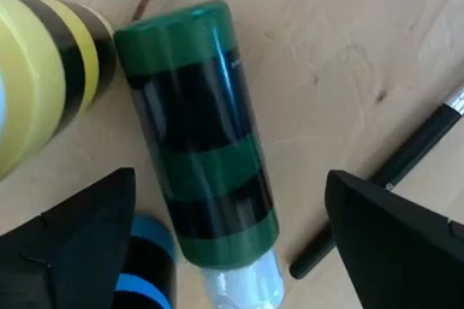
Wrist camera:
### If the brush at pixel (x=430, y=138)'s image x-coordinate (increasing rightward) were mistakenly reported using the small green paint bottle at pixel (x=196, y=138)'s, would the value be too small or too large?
too small

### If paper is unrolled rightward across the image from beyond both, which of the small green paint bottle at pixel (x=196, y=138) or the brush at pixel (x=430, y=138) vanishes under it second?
the brush

